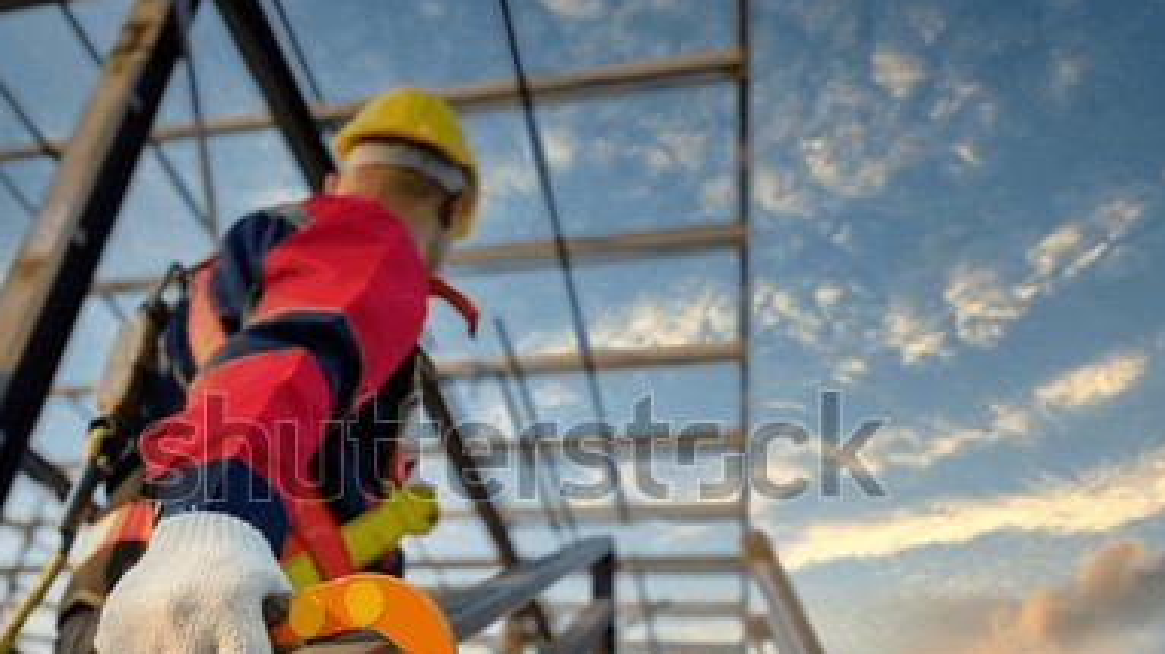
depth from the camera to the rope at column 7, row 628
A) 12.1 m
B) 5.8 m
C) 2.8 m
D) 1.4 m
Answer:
D)
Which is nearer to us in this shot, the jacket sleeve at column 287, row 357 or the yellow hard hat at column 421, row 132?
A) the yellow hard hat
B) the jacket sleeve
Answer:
B)
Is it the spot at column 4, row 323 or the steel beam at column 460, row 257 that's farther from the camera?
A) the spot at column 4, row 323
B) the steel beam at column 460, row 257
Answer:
B)
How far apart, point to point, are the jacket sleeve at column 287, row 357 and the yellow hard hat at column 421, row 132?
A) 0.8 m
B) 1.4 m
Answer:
A)
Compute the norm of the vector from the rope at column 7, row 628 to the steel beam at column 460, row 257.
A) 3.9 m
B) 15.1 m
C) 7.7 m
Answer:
A)
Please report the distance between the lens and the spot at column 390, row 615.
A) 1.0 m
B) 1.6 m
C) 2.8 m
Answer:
A)
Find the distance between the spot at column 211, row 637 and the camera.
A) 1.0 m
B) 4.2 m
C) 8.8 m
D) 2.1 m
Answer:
A)
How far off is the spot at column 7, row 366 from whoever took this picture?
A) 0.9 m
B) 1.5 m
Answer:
B)
